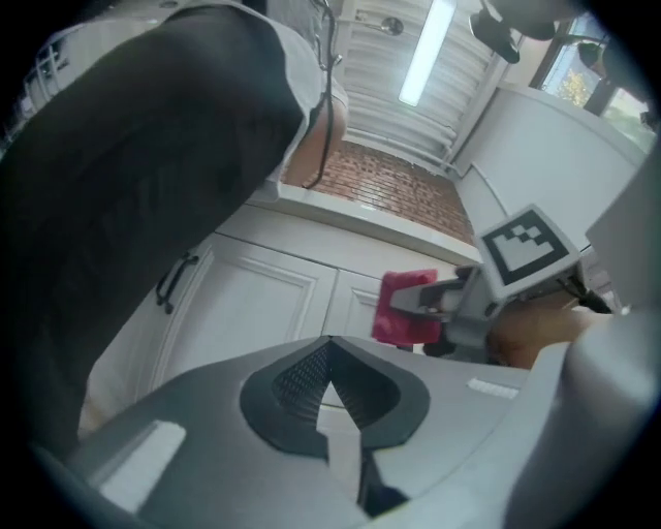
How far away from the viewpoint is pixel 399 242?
319mm

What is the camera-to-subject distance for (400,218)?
12.33 inches

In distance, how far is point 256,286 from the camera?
251 mm

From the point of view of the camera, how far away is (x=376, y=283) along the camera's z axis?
27.9 cm

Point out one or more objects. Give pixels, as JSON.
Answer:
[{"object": "cloth", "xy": [388, 325]}]

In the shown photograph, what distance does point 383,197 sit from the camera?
1.12 m

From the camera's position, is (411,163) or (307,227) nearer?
(307,227)

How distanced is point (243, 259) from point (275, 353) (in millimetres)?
241

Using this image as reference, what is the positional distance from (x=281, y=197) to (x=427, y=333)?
0.33 m

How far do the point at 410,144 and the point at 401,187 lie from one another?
0.91 metres

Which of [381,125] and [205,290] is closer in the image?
[205,290]

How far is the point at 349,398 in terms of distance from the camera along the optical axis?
83mm

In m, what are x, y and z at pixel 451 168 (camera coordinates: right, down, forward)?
(1.520, -1.191, 1.482)

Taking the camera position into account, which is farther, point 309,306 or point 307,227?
point 307,227

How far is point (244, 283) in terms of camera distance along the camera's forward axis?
0.820 feet

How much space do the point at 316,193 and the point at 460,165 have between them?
2178 mm

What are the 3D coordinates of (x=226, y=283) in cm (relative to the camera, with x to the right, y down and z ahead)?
(-18.4, 3.6, 24.5)

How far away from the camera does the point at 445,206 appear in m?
1.24
